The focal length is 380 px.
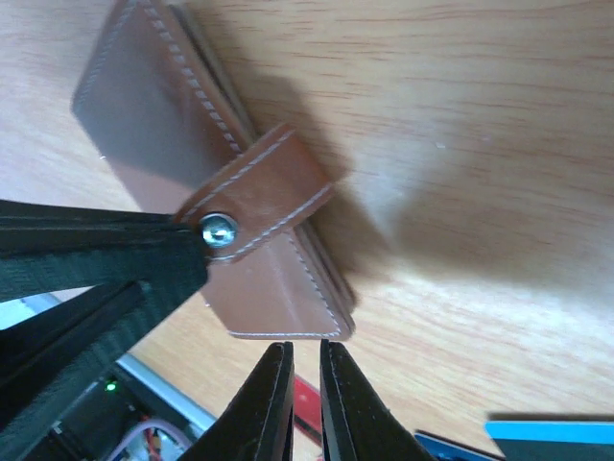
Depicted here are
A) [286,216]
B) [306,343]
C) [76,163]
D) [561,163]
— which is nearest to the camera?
[561,163]

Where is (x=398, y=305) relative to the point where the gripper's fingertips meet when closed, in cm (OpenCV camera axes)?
(2.7, -1.1, 1.6)

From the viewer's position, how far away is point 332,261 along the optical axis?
0.383 ft

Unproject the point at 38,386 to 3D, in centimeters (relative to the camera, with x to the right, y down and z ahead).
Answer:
(-5.6, 3.4, 7.9)

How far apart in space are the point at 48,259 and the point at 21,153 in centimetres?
22.0

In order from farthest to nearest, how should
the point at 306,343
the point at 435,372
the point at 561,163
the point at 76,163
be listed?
the point at 76,163, the point at 306,343, the point at 435,372, the point at 561,163

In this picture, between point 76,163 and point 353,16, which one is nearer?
point 353,16

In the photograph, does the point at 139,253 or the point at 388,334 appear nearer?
the point at 139,253

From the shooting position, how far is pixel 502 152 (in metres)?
0.07

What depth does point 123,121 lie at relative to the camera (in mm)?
115

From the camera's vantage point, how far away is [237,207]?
88 millimetres

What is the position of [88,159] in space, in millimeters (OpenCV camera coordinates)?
(-106, -33, 184)

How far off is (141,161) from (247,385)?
0.271ft

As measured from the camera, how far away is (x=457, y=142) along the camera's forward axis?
7.6 cm

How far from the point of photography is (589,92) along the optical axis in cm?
6.0

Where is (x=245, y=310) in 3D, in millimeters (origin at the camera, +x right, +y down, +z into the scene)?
(-21, 29, 134)

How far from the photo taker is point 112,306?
0.290 ft

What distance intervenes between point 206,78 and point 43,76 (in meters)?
0.12

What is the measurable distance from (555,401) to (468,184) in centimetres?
6.4

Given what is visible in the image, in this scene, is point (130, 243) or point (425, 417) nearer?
point (130, 243)

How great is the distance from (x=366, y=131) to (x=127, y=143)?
7.8cm

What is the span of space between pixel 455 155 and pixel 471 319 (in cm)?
4.5

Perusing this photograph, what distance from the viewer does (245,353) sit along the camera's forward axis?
7.74 inches

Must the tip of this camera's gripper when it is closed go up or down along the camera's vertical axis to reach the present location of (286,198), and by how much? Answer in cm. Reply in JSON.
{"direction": "up", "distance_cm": 4.1}

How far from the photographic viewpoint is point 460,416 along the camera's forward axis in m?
0.12

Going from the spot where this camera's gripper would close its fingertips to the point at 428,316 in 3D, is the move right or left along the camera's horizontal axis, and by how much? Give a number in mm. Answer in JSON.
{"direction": "right", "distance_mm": 34}

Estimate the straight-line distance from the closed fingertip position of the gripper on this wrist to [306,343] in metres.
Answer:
0.06
